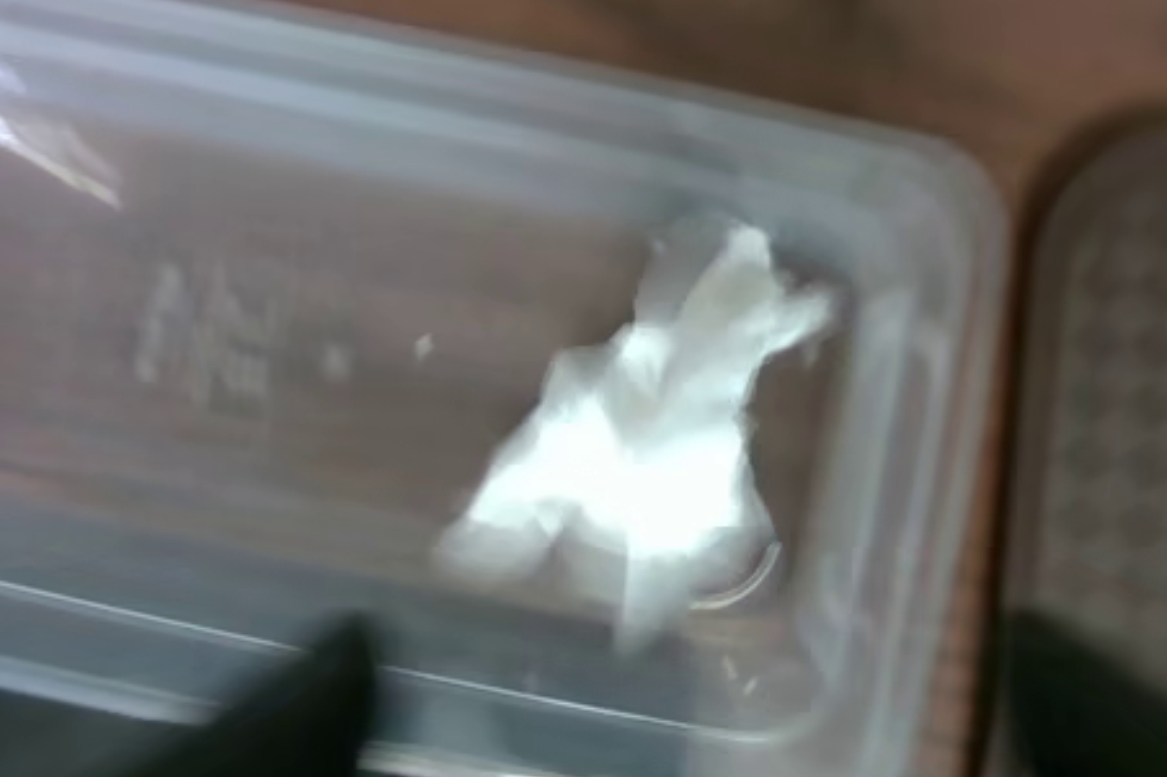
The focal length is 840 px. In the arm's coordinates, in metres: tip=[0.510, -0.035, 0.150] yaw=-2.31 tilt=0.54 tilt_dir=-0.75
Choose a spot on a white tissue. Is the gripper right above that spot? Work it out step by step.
White tissue: pixel (620, 484)
Going straight down, the gripper lands at: (684, 507)
Gap right in the image ≈ -0.020 m
Gap up in the image ≈ 0.007 m
Image right, in the arm's axes = (cos(yaw), sin(yaw)) = (cos(-2.31), sin(-2.31)) = (-0.674, -0.739)
Image up, in the arm's axes = (-sin(yaw), cos(yaw)) = (0.739, -0.674)
Move = gap right × image right + gap up × image up = -0.020 × (-0.674, -0.739) + 0.007 × (0.739, -0.674) = (0.019, 0.010) m
Target = tip + move = (0.510, -0.035) + (0.019, 0.010) = (0.529, -0.025) m
Length of the move = √(0.019² + 0.010²) = 0.021 m
Lined up (within 0.02 m)? 0.021 ≥ 0.02, so no
